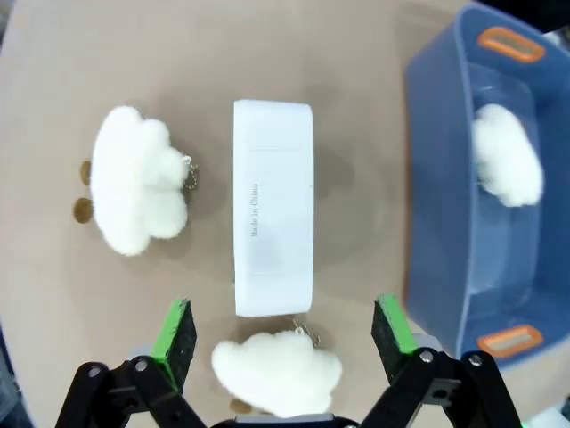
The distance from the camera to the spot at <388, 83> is 268 mm.
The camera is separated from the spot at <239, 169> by 186 mm.
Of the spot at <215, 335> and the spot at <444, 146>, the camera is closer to the spot at <444, 146>.
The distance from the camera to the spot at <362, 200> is 271 mm.
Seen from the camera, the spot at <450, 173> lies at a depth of 205 mm.
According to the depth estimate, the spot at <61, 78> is 222 mm from the camera.
